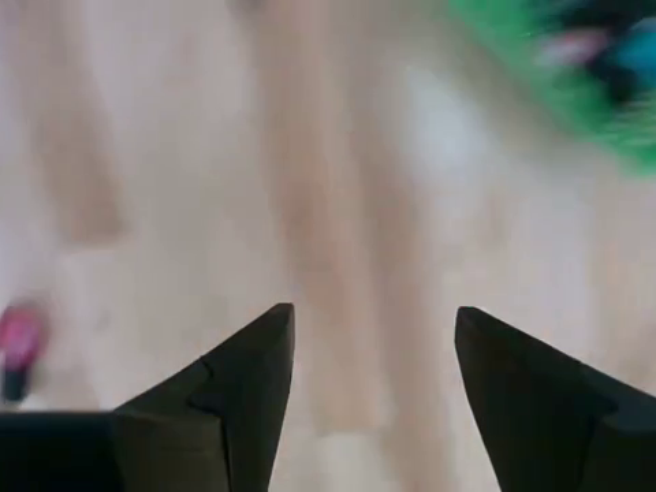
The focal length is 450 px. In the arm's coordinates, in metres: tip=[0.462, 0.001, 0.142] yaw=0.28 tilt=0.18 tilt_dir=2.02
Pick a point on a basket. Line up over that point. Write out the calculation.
Basket: pixel (651, 131)
Going straight down, the gripper lands at: (358, 232)
Error right in the image ≈ 0.139 m
Error up in the image ≈ 0.056 m
Image right, in the arm's axes = (cos(yaw), sin(yaw)) = (cos(0.28), sin(0.28)) = (0.961, 0.276)
Image up, in the arm's axes = (-sin(yaw), cos(yaw)) = (-0.276, 0.961)
Move = error right * image right + error up * image up = 0.139 * (0.961, 0.276) + 0.056 * (-0.276, 0.961) = (0.118, 0.092) m
Goal = tip + move = (0.462, 0.001) + (0.118, 0.092) = (0.580, 0.093) m
Length of the move = sqrt(0.118^2 + 0.092^2) = 0.150 m
Lined up before moving (within 0.02 m)? 0.150 >= 0.02, so no
